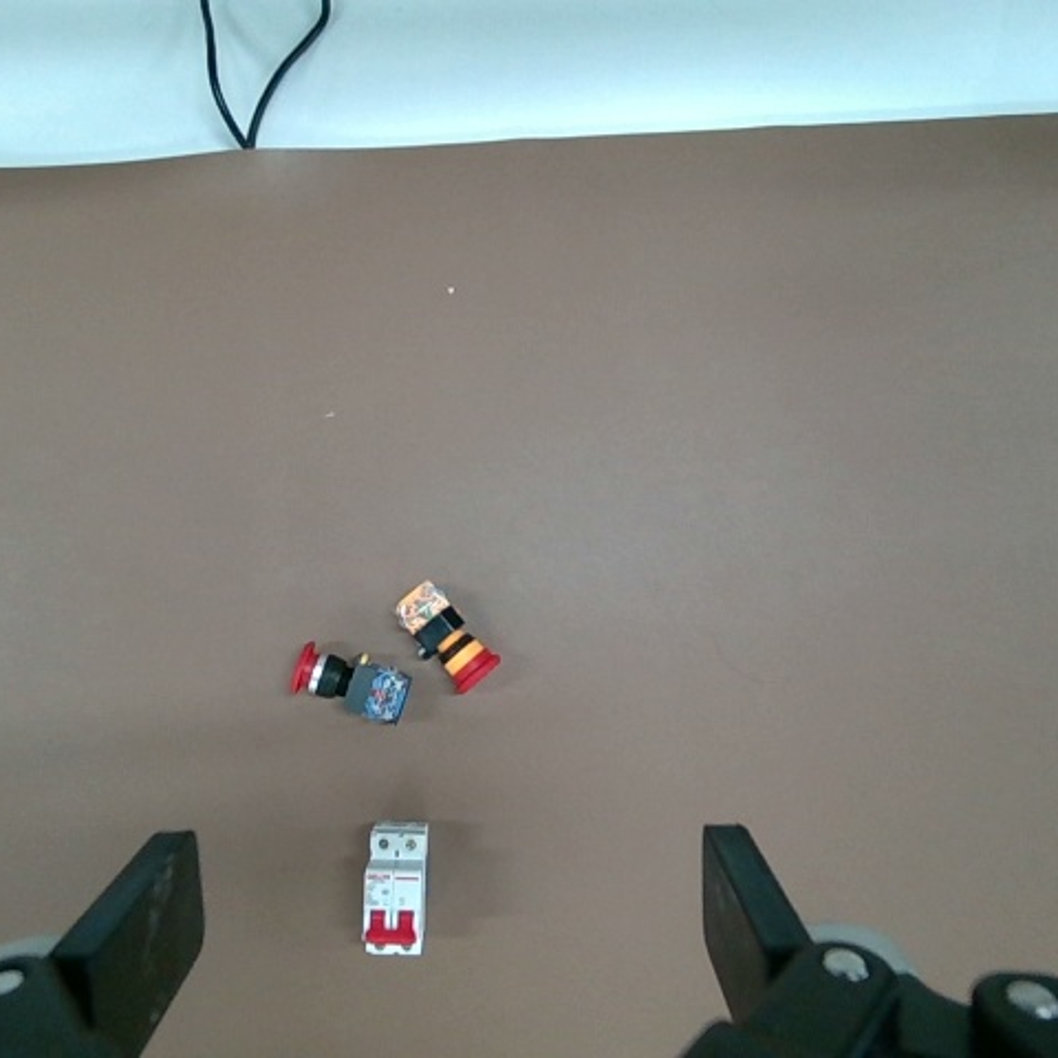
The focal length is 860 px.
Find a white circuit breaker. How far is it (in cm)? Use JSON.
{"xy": [393, 924], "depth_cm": 52.4}
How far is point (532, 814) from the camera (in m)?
0.598
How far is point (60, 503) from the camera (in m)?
0.608
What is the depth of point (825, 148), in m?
0.651
